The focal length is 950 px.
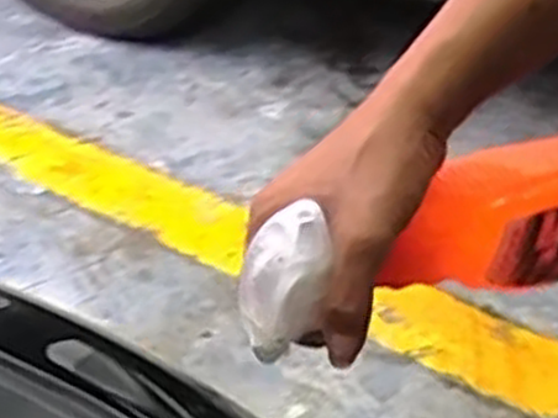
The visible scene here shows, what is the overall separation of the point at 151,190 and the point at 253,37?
498mm

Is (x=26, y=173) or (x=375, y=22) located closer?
(x=26, y=173)

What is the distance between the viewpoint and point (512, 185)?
0.519 meters

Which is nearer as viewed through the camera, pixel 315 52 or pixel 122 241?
pixel 122 241

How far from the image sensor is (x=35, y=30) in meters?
2.198

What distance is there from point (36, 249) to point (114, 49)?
1.995 ft

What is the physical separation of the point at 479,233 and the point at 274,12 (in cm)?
163.8

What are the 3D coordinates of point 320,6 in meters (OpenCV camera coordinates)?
(0.091, -0.445, 2.082)

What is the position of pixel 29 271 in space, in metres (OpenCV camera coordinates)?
(-0.437, 0.110, 1.686)

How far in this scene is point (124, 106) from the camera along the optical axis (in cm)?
200.5

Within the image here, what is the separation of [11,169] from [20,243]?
8.02 inches

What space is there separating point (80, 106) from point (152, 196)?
336mm

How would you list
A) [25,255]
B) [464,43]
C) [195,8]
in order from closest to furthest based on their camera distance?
1. [464,43]
2. [25,255]
3. [195,8]

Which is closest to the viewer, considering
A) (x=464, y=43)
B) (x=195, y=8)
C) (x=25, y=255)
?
(x=464, y=43)

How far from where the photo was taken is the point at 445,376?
4.929 feet

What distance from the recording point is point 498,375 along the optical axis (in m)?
1.503

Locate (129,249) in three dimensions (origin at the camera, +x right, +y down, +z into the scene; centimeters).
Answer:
(-26.7, 7.2, 171.2)

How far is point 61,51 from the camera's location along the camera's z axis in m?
2.145

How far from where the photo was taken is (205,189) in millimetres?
1816

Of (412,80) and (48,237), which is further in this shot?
(48,237)

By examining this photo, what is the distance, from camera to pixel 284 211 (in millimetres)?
448

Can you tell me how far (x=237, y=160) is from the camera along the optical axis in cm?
187.5

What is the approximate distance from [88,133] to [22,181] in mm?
180
